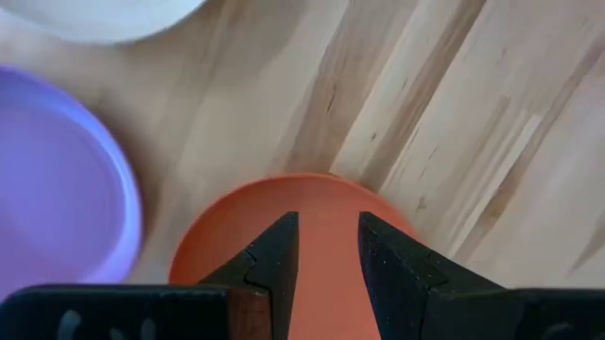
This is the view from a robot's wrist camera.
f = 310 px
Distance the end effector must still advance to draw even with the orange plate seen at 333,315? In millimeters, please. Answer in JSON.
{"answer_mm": 111}
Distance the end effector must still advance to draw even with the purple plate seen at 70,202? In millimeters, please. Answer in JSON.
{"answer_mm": 115}
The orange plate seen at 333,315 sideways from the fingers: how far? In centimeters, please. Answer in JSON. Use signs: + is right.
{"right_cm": 1.4}
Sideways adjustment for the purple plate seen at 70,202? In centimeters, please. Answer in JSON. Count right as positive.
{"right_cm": -19.1}
